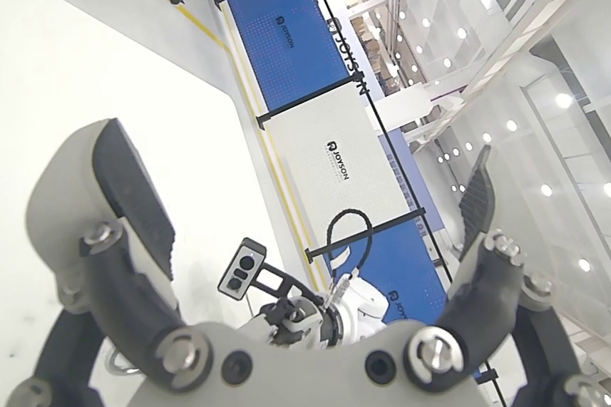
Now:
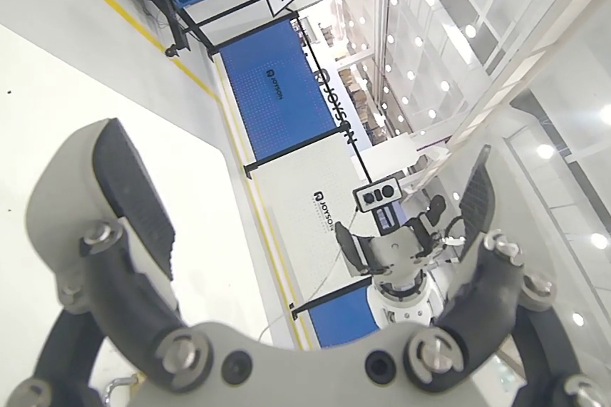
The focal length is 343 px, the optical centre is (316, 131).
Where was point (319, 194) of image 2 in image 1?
[332, 144]
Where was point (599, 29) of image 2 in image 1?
out of view
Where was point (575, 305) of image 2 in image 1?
[583, 251]
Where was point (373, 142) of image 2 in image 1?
[385, 92]
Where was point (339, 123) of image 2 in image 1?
[351, 73]
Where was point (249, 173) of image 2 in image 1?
[261, 124]
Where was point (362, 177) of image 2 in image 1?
[376, 127]
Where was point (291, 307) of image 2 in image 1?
[307, 251]
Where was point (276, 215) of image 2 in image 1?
[290, 165]
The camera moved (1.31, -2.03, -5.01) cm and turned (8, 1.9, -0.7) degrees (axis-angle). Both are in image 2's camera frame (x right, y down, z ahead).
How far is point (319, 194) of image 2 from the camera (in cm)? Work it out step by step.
Same point in image 1: (332, 144)
Lens distortion: small
With the camera's turn undone = (332, 144) rotated by (-8, -1.9, 0.7) degrees = (320, 193)
Parallax in x = 320 - 319 = 1 px, too small to triangulate
Depth ≈ 322.3 cm
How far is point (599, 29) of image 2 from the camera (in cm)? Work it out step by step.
Same point in image 1: out of view, so can't triangulate
Depth ≈ 526.4 cm
